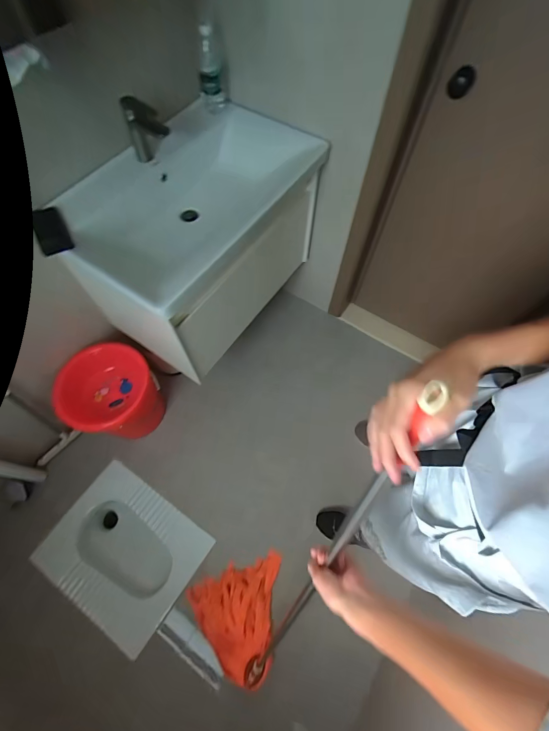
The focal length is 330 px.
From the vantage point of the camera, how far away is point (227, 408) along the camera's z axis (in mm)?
1557

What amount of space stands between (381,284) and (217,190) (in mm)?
946

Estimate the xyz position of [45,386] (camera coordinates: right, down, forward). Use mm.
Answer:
(-898, 83, 1302)

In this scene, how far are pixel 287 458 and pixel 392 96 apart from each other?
4.522ft

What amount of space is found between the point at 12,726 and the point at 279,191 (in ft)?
6.796

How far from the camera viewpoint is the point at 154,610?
121.6cm

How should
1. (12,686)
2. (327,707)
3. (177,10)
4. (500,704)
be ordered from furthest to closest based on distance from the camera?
(327,707) > (12,686) > (177,10) > (500,704)

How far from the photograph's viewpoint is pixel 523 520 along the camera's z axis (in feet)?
0.947

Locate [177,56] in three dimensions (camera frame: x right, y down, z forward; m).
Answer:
(-0.344, -1.099, 1.178)

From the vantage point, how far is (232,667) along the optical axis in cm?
110.2

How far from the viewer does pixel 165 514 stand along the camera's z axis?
1.370m

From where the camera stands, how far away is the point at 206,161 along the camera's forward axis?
3.506 ft

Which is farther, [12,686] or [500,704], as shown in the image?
[12,686]

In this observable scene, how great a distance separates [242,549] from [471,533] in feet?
3.661

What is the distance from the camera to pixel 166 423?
1501 mm

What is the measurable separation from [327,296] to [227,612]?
1.412 m

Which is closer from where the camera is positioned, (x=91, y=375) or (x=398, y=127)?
(x=398, y=127)

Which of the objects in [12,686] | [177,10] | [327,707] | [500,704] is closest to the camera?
[500,704]

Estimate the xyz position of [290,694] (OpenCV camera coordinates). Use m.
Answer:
(0.089, 1.862, 1.872)

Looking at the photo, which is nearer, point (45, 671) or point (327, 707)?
point (45, 671)

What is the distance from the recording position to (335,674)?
1835 millimetres

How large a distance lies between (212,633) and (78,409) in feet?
3.049

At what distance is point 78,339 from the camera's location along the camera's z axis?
1.306m
